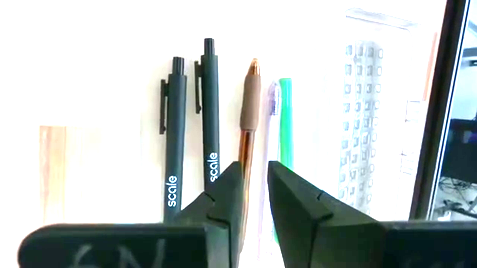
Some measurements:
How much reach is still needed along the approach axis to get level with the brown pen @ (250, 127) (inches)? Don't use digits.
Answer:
Two inches
